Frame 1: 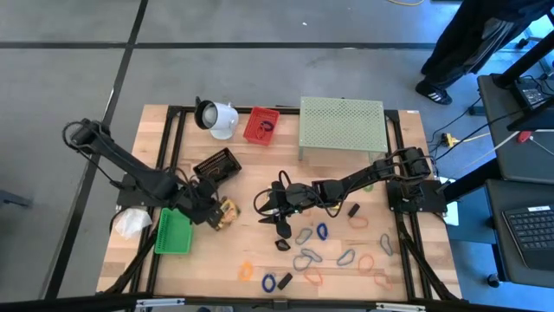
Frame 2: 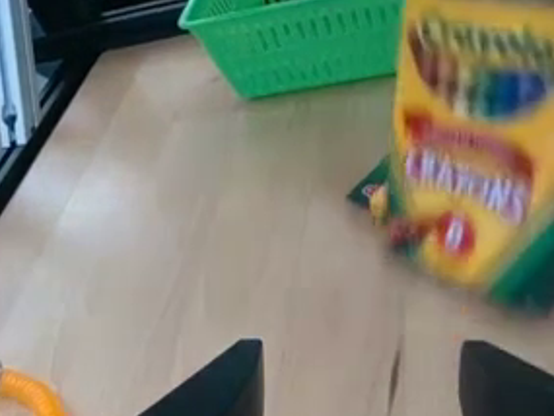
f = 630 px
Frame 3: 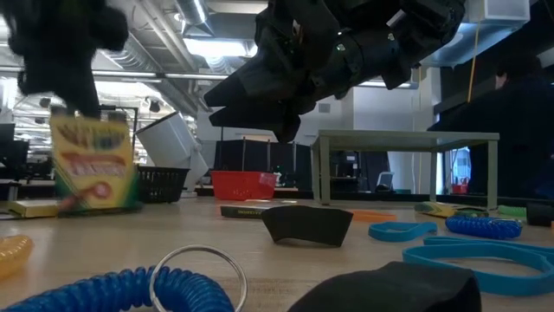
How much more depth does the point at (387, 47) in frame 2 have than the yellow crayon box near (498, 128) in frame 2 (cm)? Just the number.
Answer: 13
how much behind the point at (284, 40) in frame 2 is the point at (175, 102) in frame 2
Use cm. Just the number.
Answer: 7
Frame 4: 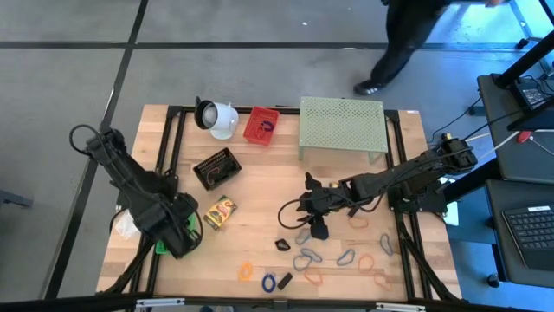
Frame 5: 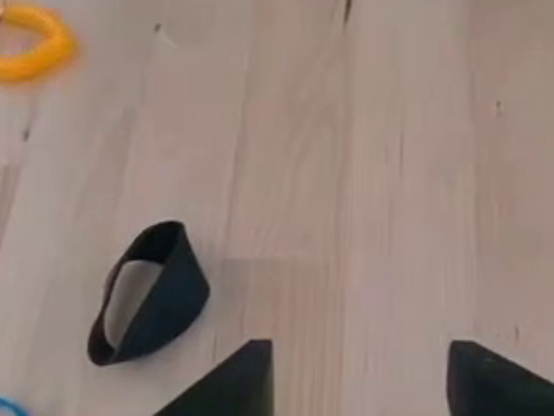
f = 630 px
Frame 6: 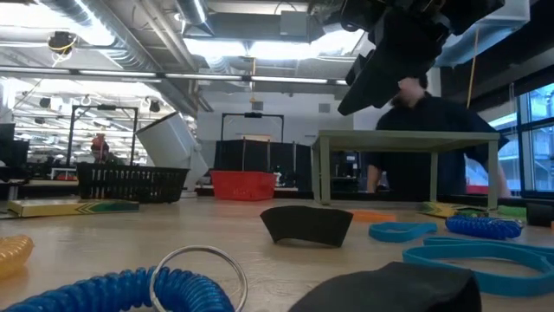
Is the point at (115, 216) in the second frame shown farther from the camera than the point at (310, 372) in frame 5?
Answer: yes
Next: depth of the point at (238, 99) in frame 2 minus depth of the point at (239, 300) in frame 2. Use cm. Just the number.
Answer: 12
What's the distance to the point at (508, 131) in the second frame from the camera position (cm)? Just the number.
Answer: 20
